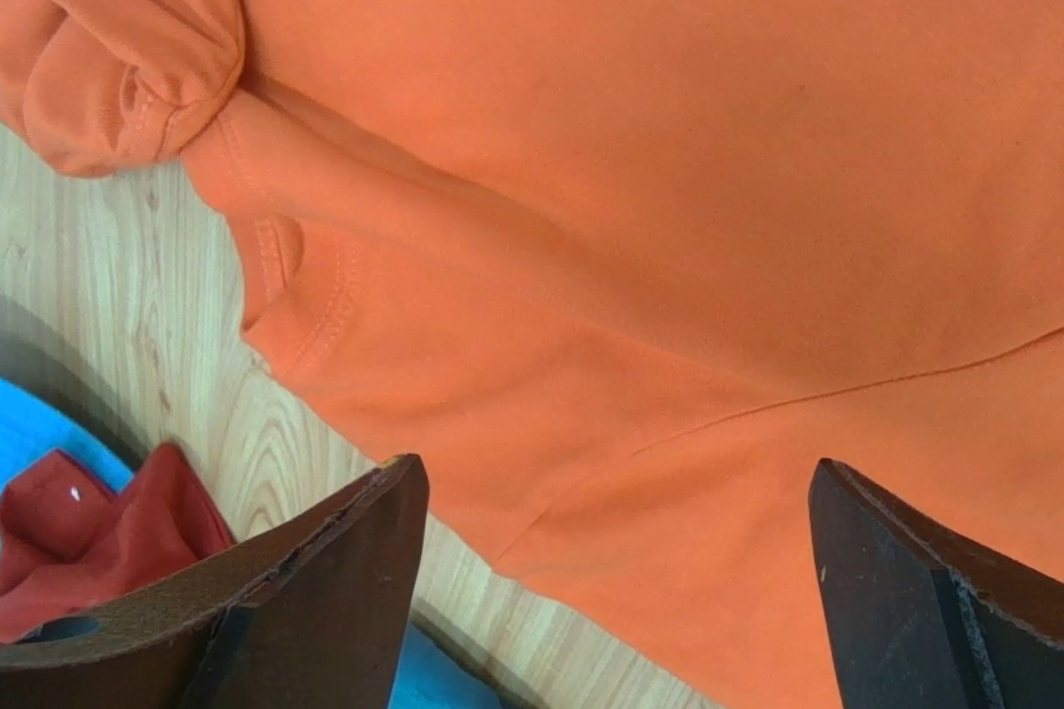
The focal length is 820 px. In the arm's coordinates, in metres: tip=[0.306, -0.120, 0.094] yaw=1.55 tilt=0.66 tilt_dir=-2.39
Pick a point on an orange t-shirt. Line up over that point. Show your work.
Orange t-shirt: pixel (715, 201)
Spot straight below the gripper: (774, 335)
Gap right in the image ≈ -0.019 m
Gap up in the image ≈ 0.035 m
Image right, in the arm's axes = (cos(yaw), sin(yaw)) = (cos(1.55), sin(1.55)) = (0.021, 1.000)
Image up, in the arm's axes = (-sin(yaw), cos(yaw)) = (-1.000, 0.021)
Move = gap right * image right + gap up * image up = -0.019 * (0.021, 1.000) + 0.035 * (-1.000, 0.021) = (-0.035, -0.018) m
New position = tip + move = (0.306, -0.120) + (-0.035, -0.018) = (0.271, -0.138) m
Length of the move = sqrt((-0.035)^2 + (-0.018)^2) = 0.039 m
Lined up before moving (within 0.02 m)? 0.039 >= 0.02, so no
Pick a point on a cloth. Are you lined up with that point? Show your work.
Cloth: pixel (92, 544)
Spot straight below the gripper: (774, 335)
Gap right in the image ≈ -0.287 m
Gap up in the image ≈ -0.137 m
Image right, in the arm's axes = (cos(yaw), sin(yaw)) = (cos(1.55), sin(1.55)) = (0.021, 1.000)
Image up, in the arm's axes = (-sin(yaw), cos(yaw)) = (-1.000, 0.021)
Move = gap right * image right + gap up * image up = -0.287 * (0.021, 1.000) + (-0.137) * (-1.000, 0.021) = (0.131, -0.290) m
New position = tip + move = (0.306, -0.120) + (0.131, -0.290) = (0.437, -0.410) m
Length of the move = sqrt(0.131^2 + (-0.290)^2) = 0.318 m
Lined up (within 0.02 m)? 0.318 >= 0.02, so no
